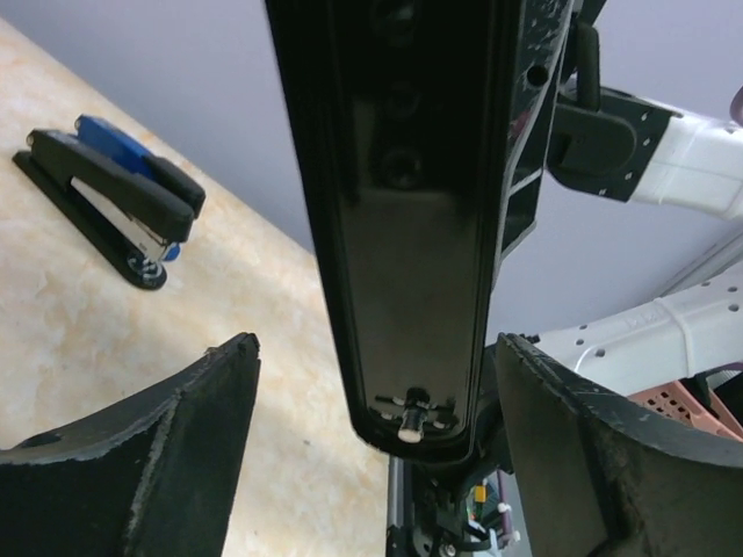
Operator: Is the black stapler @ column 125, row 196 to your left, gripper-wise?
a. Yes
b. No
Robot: a
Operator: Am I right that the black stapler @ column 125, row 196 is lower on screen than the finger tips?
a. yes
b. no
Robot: b
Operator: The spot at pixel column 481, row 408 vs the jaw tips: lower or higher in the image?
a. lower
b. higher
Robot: a
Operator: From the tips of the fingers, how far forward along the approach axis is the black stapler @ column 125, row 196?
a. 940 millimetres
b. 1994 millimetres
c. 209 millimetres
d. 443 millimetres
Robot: c
